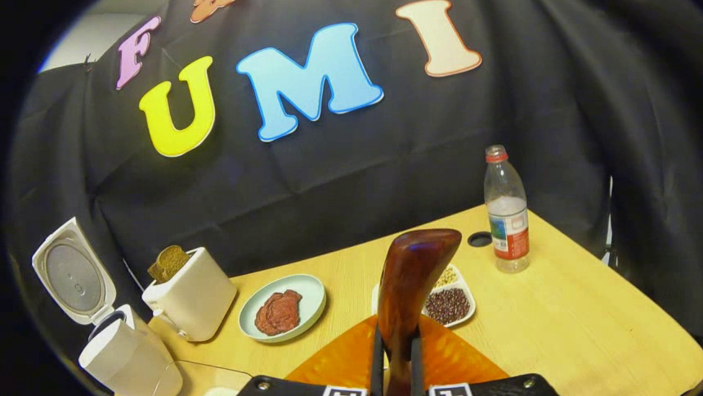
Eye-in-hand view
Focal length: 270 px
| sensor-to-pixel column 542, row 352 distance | 0.187 m |
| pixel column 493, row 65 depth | 0.536 m |
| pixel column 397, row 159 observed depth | 0.648 m |
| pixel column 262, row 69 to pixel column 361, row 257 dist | 0.615 m |
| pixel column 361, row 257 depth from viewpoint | 0.576 m |
